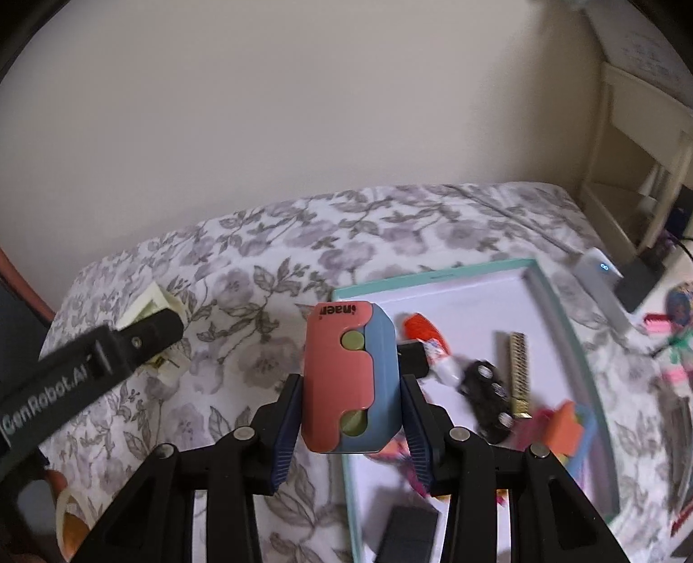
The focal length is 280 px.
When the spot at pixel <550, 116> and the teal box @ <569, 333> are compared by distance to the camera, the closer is the teal box @ <569, 333>.
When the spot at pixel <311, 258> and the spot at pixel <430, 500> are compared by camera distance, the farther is the spot at pixel <311, 258>.
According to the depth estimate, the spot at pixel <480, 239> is 13.0 in from the camera.
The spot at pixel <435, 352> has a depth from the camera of 9.0 in.
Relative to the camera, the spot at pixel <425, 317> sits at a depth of 10.8 in.
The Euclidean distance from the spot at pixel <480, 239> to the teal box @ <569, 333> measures 6.6 in.
